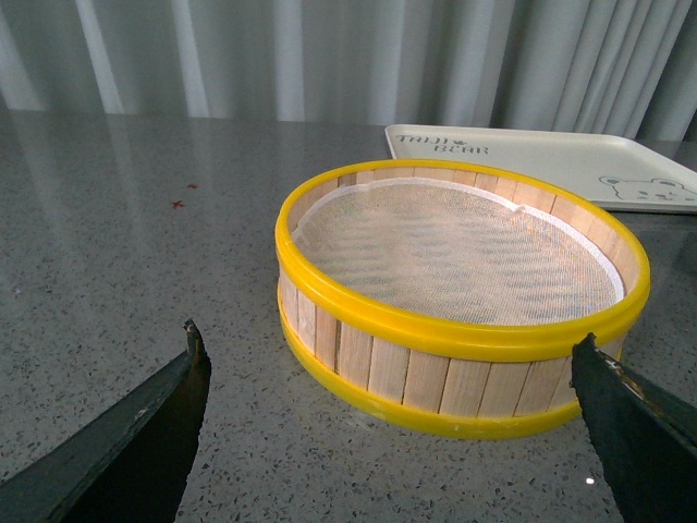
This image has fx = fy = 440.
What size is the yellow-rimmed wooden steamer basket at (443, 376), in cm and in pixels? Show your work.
Physical size ≈ 17.4 cm
Edges: (277, 254), (622, 340)
Size in pixels = √((622 − 277)² + (340 − 254)²) = 356 px
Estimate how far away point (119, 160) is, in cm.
52.9
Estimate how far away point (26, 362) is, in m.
0.239
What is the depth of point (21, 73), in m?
0.667
